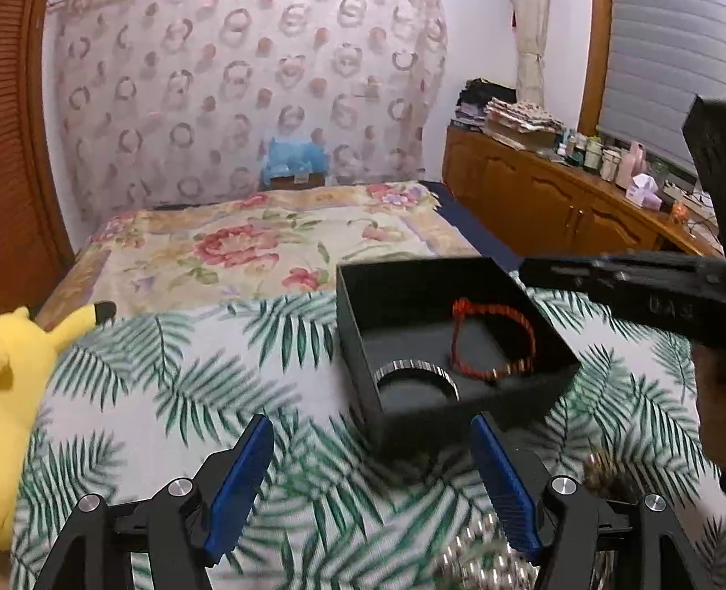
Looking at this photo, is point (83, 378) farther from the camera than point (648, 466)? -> yes
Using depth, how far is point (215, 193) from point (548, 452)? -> approx. 205.1 cm
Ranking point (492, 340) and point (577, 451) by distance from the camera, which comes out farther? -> point (492, 340)
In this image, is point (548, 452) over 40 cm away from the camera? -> no
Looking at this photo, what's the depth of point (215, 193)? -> approx. 183.2 cm
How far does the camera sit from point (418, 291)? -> approx. 26.7 cm
